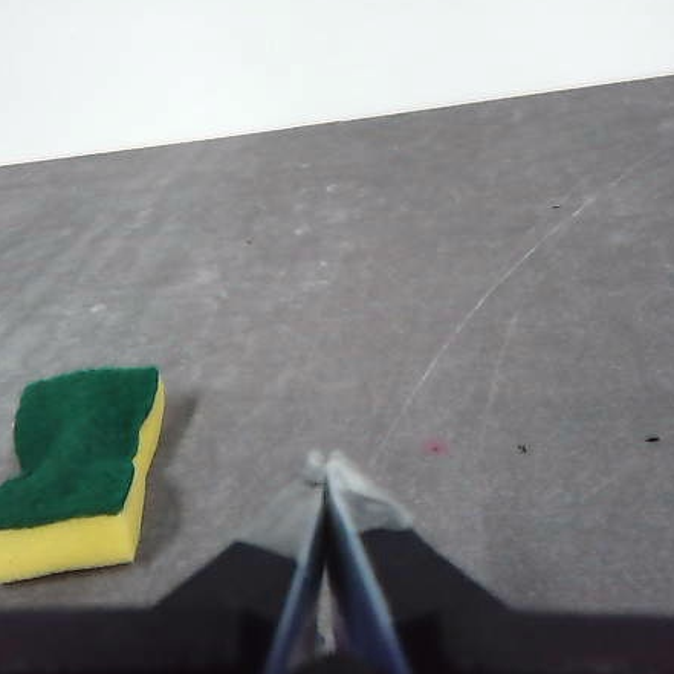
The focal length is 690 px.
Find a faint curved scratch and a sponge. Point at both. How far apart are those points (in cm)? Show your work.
Faint curved scratch: at (592, 199), depth ≈ 48.9 cm
Sponge: at (89, 425), depth ≈ 30.3 cm
Difference in the image plane ≈ 32.3 cm
Depth difference = 48.9 - 30.3 = 18.6 cm
Distance = sqrt(difference in the image plane^2 + depth difference^2) = sqrt(32.3^2 + 18.6^2) = 37.3 cm
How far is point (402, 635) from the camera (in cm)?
7.1
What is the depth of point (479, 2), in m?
0.67
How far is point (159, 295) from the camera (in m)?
0.47
